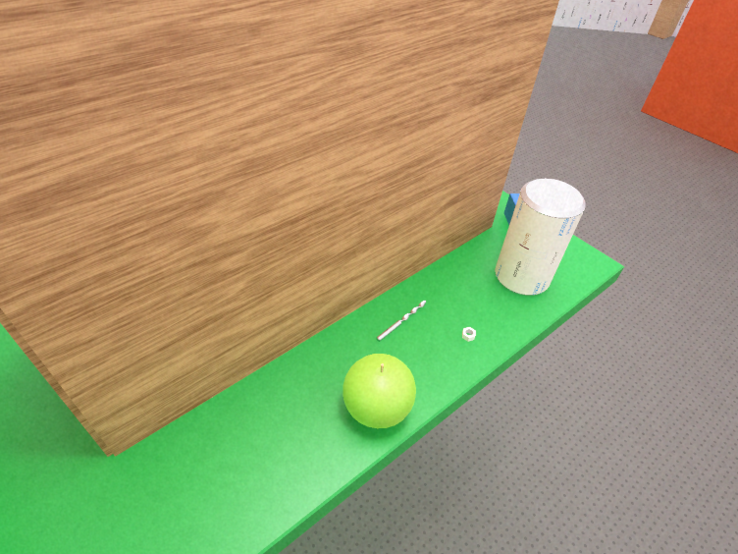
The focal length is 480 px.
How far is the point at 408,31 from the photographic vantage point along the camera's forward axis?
35.1 centimetres

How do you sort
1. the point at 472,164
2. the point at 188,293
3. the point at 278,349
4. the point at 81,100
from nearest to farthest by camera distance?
1. the point at 81,100
2. the point at 188,293
3. the point at 278,349
4. the point at 472,164

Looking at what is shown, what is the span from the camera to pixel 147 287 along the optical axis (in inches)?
12.91

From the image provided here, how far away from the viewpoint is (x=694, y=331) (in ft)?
4.445

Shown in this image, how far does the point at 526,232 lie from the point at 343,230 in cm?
19.9

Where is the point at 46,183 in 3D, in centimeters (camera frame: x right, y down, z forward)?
(-16.5, -4.8, 24.8)

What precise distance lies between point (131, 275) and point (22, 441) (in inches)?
8.80

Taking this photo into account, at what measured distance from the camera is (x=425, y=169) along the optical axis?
0.466 metres

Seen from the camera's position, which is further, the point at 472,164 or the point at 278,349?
the point at 472,164

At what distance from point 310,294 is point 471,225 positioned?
248 millimetres

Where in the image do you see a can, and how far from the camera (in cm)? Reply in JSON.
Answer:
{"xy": [539, 235], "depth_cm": 49.4}

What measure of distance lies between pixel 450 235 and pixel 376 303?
0.418 ft

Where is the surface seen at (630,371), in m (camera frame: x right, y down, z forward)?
(0.685, 0.248, 1.248)

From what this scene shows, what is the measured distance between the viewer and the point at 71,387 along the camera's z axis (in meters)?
0.334

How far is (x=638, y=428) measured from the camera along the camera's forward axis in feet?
3.720

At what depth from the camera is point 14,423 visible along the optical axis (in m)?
0.423

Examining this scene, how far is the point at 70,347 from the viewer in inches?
12.38
